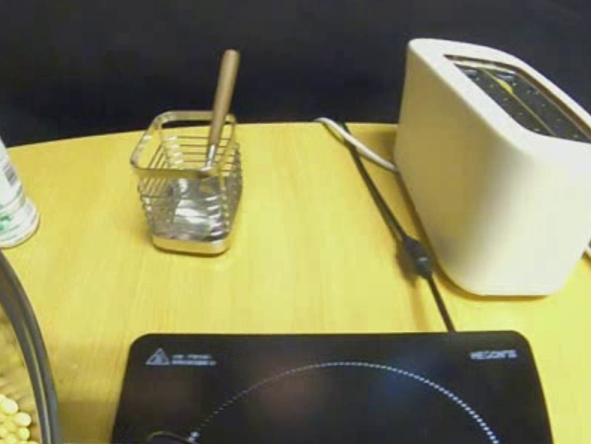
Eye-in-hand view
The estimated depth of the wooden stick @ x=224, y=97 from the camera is 41 centimetres.
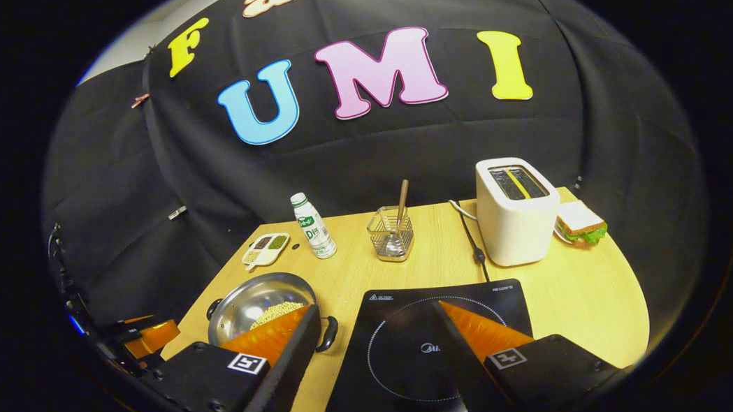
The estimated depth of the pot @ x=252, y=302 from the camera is 43 centimetres.
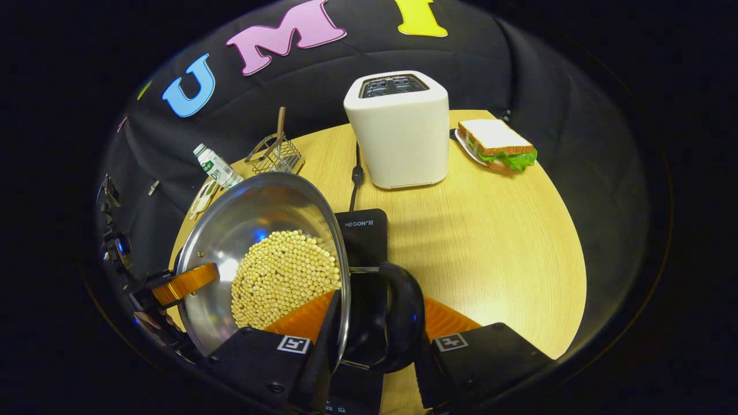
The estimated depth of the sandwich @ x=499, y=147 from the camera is 21 centimetres.
